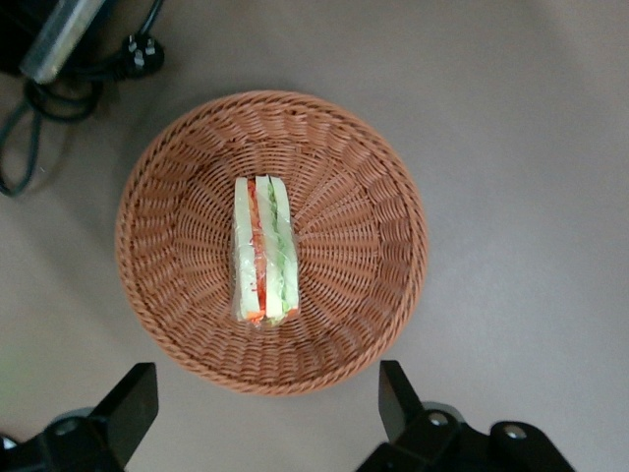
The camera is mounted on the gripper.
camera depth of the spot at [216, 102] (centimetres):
33
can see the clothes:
no
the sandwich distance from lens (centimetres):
32
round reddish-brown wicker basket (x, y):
[392, 178]
